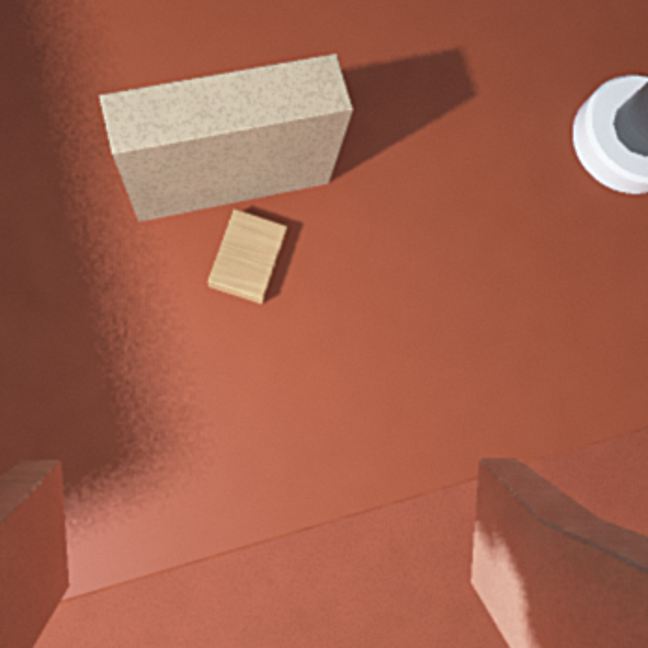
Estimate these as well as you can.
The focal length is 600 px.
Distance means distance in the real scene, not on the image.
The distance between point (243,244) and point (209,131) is 9.3 centimetres.
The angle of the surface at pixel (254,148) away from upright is 0°.
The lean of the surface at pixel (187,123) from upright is 90°.
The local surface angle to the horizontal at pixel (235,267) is 0°.
